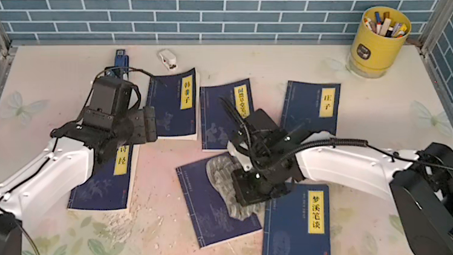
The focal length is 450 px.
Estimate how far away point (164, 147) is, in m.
1.03
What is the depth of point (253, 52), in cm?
121.7
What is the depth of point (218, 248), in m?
0.88
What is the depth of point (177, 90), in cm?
110.7
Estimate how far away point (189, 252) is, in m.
0.87
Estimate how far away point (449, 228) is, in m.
0.49
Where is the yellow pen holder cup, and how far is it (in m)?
(377, 47), 1.087 m
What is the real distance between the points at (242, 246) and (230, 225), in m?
0.05
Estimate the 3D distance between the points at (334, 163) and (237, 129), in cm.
21.6
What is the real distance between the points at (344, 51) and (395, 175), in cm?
75.8
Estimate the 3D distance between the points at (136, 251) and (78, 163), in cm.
36.0
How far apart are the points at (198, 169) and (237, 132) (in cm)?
21.7
